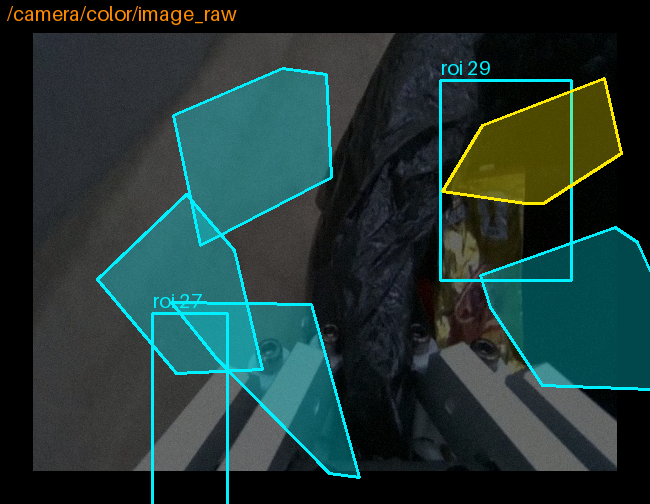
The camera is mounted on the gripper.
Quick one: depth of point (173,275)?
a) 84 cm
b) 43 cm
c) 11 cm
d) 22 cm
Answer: b
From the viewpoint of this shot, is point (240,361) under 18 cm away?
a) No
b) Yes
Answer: a
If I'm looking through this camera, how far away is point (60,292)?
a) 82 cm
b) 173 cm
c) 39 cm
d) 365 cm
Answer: c
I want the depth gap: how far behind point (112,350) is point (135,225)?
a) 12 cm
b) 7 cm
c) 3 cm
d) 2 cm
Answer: b
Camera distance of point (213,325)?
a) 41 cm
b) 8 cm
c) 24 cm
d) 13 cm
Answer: a
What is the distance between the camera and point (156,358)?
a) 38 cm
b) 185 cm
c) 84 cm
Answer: a
